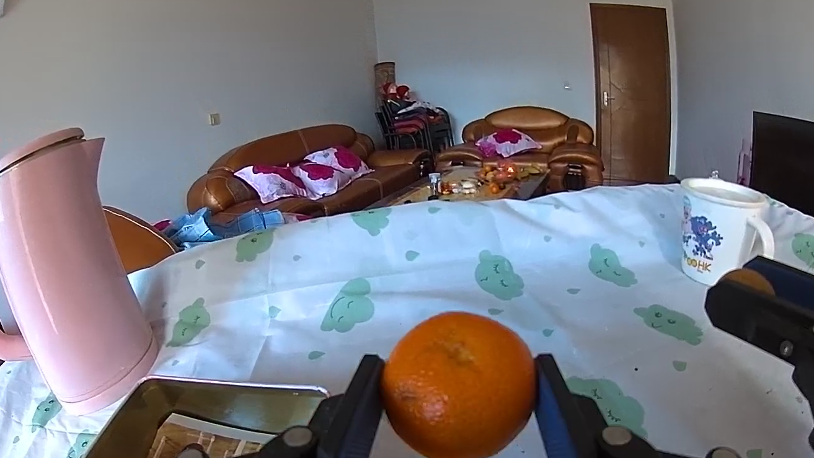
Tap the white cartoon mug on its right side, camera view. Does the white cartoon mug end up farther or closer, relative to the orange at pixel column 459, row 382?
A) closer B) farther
A
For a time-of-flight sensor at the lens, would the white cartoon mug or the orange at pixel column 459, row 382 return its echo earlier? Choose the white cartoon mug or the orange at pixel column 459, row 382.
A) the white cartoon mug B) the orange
B
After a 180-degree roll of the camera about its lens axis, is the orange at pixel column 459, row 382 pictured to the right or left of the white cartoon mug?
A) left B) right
B
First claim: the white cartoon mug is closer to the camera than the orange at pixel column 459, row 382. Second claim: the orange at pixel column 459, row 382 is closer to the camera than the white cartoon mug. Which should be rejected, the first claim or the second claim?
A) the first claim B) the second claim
A
